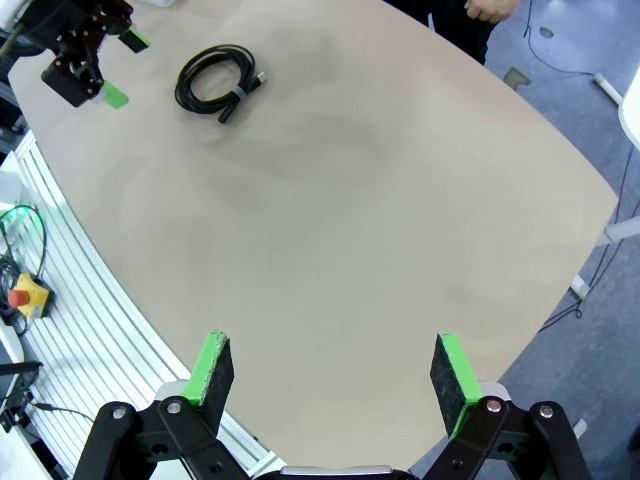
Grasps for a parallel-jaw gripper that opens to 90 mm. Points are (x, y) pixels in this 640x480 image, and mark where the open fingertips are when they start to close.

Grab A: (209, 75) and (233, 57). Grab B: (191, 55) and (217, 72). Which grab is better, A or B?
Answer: B

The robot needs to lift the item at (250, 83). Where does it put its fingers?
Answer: [[233, 72], [260, 55]]

